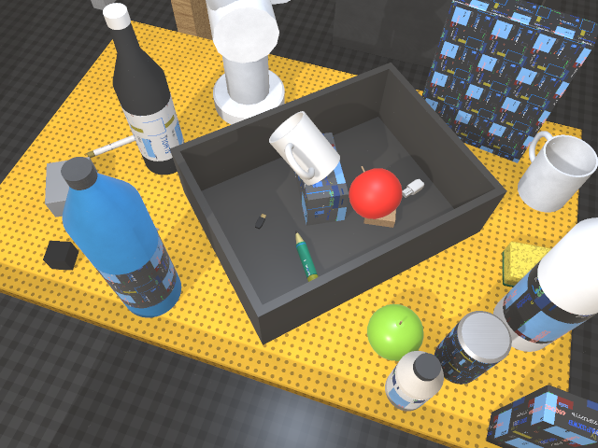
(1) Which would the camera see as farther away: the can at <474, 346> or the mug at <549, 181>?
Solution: The mug.
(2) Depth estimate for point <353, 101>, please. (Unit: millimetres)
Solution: 859 mm.
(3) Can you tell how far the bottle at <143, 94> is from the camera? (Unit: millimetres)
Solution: 703 mm.
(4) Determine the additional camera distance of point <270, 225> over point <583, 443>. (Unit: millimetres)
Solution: 296 mm.
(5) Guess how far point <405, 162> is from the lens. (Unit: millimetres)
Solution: 883 mm.
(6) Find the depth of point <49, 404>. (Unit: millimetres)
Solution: 1319 mm.
